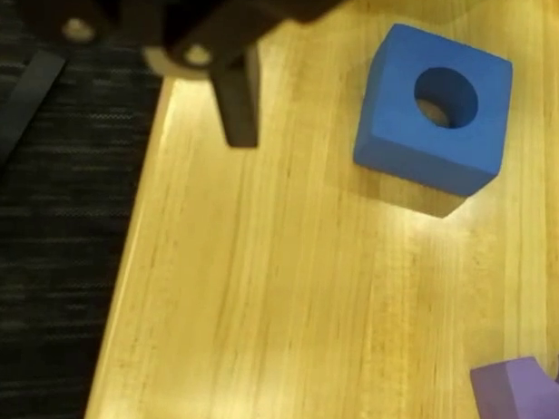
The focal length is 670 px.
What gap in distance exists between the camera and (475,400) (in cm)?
32.5

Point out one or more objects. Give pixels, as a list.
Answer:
- blue holed block (430, 144)

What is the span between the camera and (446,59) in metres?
0.34

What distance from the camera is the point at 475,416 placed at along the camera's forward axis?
324 millimetres

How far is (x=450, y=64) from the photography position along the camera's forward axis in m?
0.34
